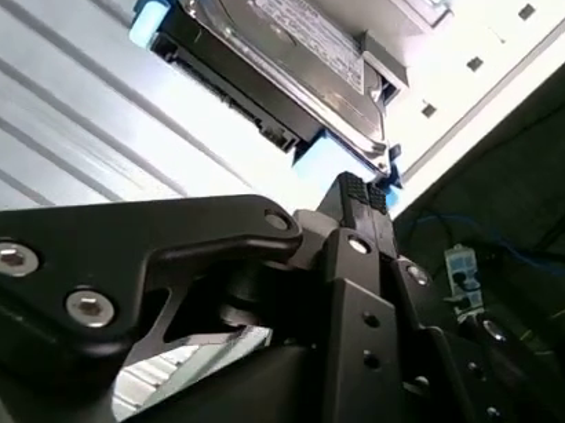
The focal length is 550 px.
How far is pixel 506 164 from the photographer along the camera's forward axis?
3.977 feet

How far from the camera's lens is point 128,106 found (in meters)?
0.377

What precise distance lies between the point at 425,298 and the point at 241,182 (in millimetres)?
287

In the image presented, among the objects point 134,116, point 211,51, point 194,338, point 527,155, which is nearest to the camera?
point 194,338

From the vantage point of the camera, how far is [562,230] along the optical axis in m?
1.248

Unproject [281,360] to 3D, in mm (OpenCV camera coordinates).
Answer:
(0, 24, 85)

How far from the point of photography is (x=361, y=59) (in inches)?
11.52

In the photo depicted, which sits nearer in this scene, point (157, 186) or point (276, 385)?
point (276, 385)

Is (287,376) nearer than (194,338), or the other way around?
(287,376)

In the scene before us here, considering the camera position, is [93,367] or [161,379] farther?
[161,379]

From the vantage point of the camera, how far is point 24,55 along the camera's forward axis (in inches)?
14.48

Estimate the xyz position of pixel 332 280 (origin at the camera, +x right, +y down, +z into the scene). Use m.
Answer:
(0.010, 0.013, 0.102)

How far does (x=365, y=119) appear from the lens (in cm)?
22.6

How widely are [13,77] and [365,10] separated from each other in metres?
0.235

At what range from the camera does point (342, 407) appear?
7.0 cm

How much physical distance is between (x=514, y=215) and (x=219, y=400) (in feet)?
4.334

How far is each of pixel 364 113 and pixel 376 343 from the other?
0.156 metres

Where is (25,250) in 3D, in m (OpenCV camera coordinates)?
(-0.035, 0.005, 0.077)

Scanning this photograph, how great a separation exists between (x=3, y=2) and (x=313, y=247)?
319 mm

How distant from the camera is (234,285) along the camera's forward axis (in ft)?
0.359

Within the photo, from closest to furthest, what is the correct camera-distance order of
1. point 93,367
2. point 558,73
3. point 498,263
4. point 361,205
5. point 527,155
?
point 93,367, point 361,205, point 558,73, point 527,155, point 498,263

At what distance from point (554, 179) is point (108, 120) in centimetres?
110.8

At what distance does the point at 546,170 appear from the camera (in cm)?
120.2
